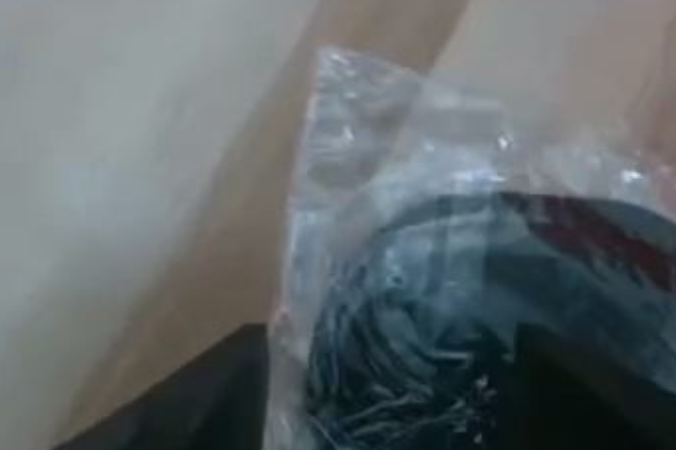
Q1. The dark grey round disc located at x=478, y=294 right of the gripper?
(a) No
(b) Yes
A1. (b) Yes

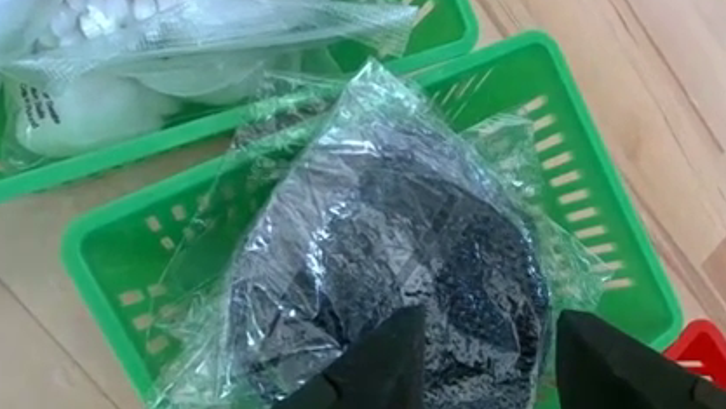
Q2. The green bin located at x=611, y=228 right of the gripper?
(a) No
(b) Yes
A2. (b) Yes

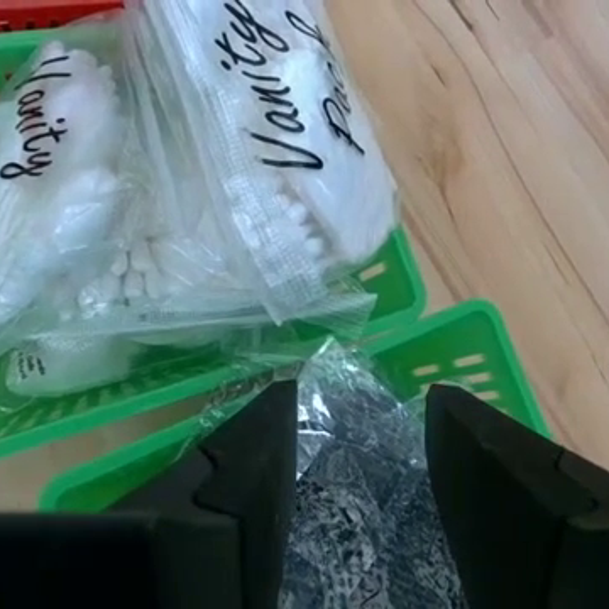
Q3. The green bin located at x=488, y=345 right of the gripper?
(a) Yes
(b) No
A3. (a) Yes

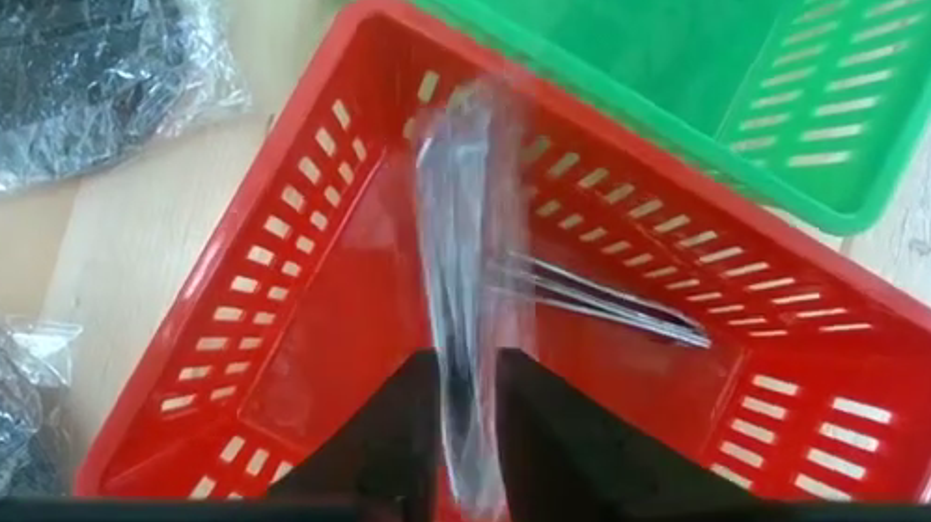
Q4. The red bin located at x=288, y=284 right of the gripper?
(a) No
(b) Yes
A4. (a) No

